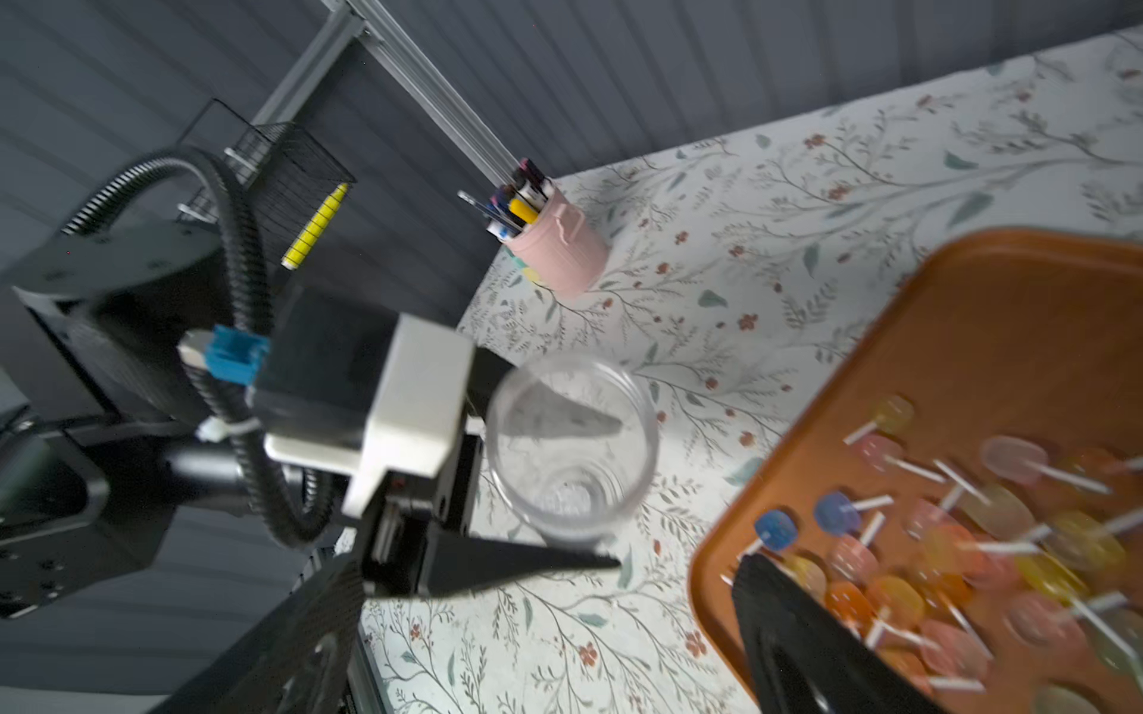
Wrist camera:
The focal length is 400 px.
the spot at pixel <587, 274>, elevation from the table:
16 mm.
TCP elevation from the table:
230 mm.
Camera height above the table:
312 mm.
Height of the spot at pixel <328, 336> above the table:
290 mm.
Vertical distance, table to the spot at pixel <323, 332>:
291 mm.
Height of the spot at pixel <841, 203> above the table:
0 mm.
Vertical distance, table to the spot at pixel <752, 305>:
0 mm.
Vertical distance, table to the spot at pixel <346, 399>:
282 mm.
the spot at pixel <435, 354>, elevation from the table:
268 mm.
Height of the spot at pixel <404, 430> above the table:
269 mm.
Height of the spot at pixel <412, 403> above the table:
269 mm.
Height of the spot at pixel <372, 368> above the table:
279 mm.
